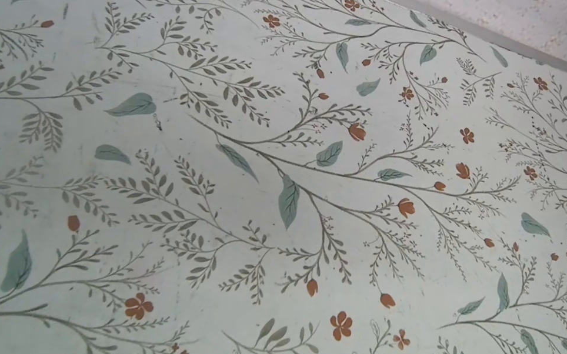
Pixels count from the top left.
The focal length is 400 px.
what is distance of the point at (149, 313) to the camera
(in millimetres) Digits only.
258
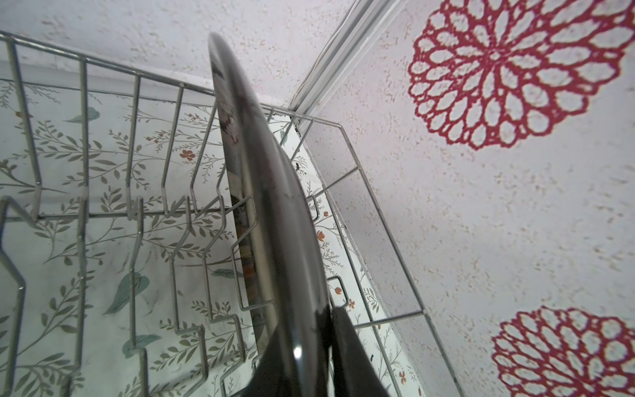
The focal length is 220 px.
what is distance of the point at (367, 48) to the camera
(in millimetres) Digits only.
377
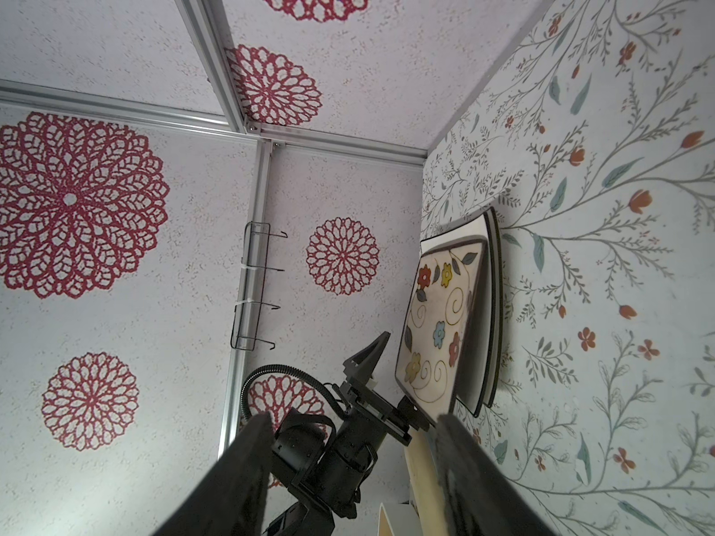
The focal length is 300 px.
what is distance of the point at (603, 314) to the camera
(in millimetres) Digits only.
235
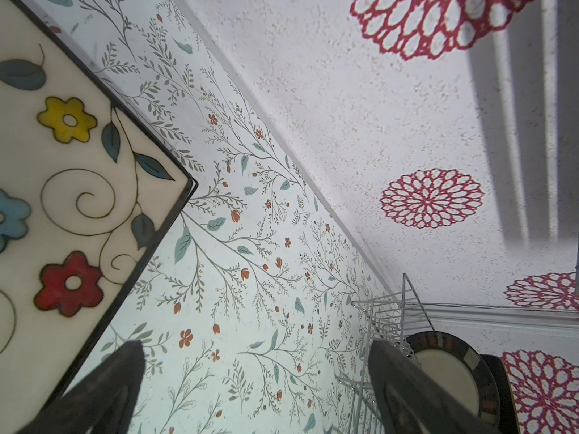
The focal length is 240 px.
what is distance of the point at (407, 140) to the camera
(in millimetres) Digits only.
449
